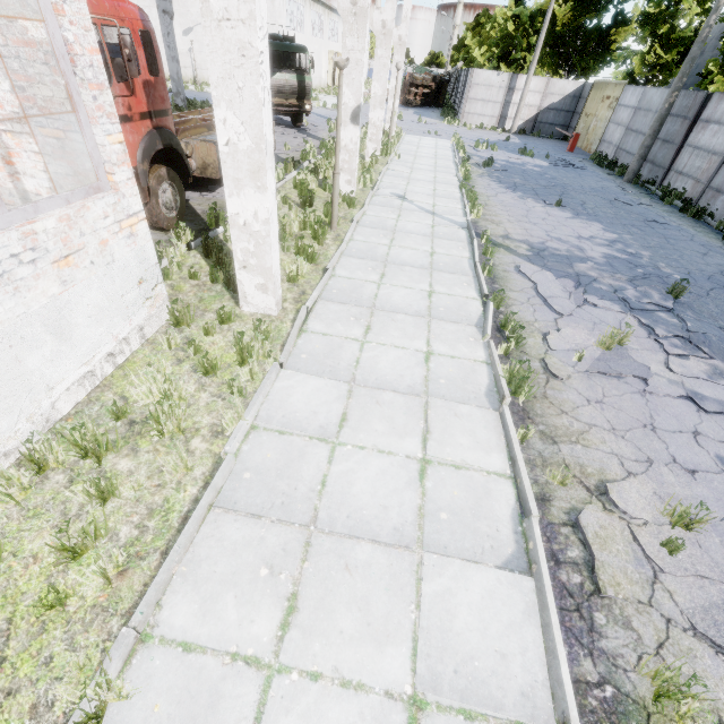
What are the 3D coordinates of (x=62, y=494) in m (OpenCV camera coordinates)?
(-2.76, 1.23, 3.34)

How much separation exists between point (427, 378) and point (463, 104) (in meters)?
33.1

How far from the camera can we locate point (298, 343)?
5.43 metres

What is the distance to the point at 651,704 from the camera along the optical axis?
2.59 meters

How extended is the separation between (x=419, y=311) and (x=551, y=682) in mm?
5034

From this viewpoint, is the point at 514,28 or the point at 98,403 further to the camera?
the point at 514,28

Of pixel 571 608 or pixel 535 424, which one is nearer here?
pixel 571 608

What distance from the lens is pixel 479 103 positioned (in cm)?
2923

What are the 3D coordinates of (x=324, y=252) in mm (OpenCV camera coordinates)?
(-839, -2417, 8016)

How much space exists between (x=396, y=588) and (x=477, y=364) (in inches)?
133

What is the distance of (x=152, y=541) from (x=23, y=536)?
1.05 metres

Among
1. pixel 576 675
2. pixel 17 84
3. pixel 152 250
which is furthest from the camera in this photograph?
pixel 152 250

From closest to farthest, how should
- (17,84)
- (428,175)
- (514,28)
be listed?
(17,84), (428,175), (514,28)

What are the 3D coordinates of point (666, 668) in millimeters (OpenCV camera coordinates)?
(2137, 2145, 2537)

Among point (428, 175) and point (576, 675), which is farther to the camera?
point (428, 175)

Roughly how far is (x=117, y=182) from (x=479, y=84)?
3359cm

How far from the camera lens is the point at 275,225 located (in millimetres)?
5191

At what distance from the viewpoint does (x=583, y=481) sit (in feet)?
13.1

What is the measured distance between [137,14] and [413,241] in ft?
21.4

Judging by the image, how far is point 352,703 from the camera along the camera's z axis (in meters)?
2.45

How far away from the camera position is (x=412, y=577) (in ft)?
10.1

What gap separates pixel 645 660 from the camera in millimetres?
2639

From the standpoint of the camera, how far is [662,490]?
13.2 feet
